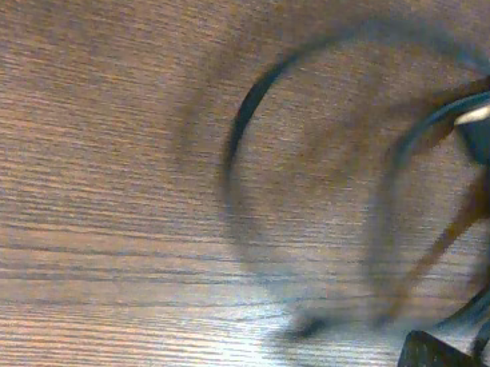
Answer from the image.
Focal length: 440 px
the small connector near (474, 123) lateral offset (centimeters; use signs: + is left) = -12.9
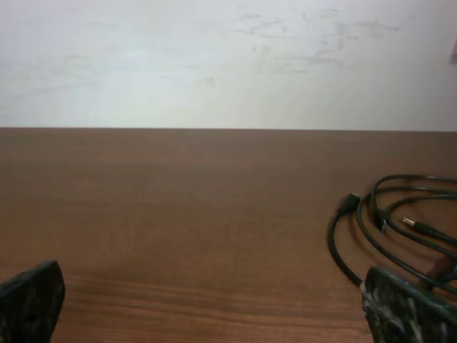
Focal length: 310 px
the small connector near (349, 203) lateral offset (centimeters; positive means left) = -16.9
